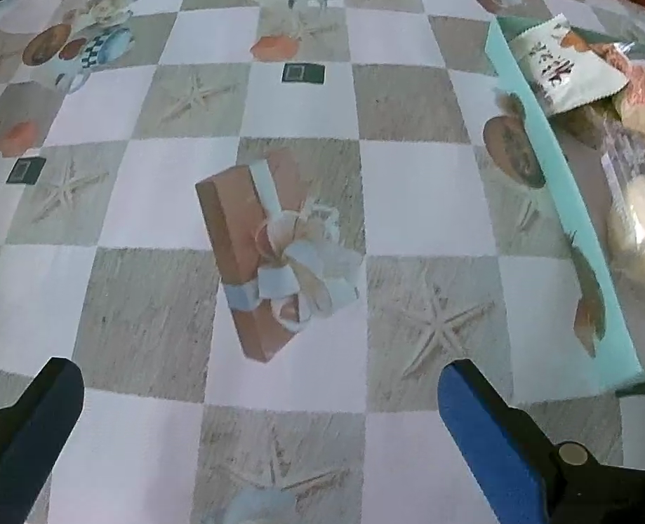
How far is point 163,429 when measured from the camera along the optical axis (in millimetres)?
148

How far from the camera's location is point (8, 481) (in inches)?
2.30

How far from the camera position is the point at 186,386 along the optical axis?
0.156m

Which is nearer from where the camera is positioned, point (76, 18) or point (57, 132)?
point (57, 132)

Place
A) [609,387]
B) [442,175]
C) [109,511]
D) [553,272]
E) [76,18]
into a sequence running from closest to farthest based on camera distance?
[109,511] < [609,387] < [553,272] < [442,175] < [76,18]

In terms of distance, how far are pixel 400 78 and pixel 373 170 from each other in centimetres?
7.5

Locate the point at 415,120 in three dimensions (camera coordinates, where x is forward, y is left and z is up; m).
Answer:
(0.222, -0.052, 0.076)

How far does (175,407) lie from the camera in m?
0.152

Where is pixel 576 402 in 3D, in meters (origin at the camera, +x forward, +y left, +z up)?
(0.156, -0.111, -0.060)

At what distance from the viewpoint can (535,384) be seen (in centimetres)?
15.9

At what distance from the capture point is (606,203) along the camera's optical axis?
0.654ft

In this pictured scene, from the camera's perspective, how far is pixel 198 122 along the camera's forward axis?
216 millimetres

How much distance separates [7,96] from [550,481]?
0.348 m

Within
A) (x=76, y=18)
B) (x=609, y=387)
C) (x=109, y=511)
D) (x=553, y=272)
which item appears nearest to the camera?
(x=109, y=511)

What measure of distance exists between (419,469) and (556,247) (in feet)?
0.396

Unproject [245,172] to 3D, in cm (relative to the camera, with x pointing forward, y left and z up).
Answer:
(20.2, 3.6, 4.3)

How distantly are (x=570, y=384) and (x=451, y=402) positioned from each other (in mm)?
94

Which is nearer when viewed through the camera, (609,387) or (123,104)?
(609,387)

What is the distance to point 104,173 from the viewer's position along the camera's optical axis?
200mm

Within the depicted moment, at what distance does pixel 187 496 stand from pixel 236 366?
55 mm

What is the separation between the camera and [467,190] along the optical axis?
0.661 ft

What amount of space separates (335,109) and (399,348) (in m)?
0.131

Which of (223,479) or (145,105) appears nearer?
(223,479)
